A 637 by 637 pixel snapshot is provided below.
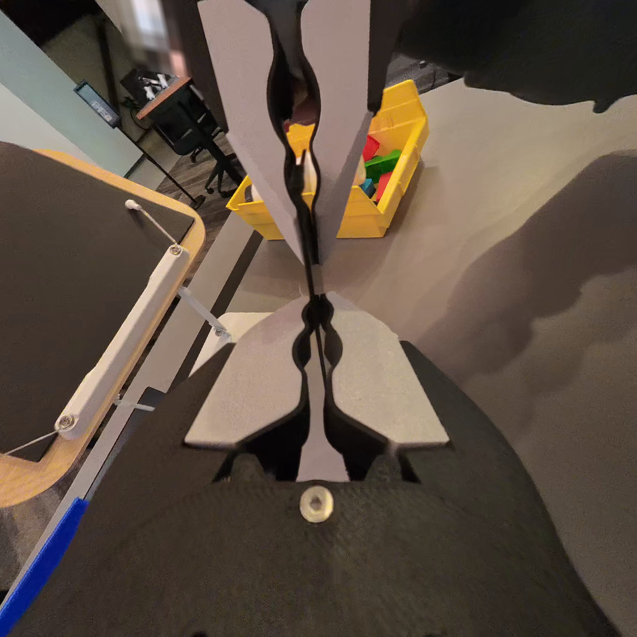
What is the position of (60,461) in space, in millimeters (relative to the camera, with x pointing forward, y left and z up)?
(234, 226, -125)

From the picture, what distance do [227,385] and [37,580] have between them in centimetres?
42.0

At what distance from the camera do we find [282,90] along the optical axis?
116 millimetres

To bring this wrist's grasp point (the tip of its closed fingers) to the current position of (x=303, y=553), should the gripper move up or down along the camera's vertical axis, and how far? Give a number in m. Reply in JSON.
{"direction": "down", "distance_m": 0.048}

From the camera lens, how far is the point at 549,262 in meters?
0.271

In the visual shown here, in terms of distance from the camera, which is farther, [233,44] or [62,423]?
[62,423]

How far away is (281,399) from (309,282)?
6.6 cm

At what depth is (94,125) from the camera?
4.830 metres

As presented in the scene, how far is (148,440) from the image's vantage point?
0.064 metres

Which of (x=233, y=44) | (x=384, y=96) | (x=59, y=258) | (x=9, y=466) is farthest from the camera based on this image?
(x=384, y=96)

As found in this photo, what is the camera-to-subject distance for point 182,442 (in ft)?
0.208

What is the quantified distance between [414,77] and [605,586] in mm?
2782

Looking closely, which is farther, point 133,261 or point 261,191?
point 133,261

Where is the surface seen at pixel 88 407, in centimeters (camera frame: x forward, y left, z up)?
(23.7, 20.4, -7.9)

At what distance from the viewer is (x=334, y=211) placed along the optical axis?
120 mm

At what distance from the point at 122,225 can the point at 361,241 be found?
0.315 meters

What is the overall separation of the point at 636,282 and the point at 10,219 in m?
0.609

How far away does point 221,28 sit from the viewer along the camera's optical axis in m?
0.098

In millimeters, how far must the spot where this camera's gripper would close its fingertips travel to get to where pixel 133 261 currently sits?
264

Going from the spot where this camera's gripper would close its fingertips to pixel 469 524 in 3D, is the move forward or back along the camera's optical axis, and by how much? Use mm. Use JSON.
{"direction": "back", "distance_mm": 97}

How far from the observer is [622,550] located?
168mm

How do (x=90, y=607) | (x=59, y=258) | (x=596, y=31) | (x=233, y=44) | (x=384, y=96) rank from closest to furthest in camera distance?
(x=90, y=607)
(x=233, y=44)
(x=596, y=31)
(x=59, y=258)
(x=384, y=96)

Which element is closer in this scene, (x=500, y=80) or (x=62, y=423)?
(x=500, y=80)

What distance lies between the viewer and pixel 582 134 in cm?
32.3

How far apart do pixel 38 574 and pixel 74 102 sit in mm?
7406

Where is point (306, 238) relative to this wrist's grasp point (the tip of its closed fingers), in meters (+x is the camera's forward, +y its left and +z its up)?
(-0.020, 0.006, 0.027)

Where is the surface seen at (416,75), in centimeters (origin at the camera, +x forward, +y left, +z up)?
(202.7, -74.6, 184.1)
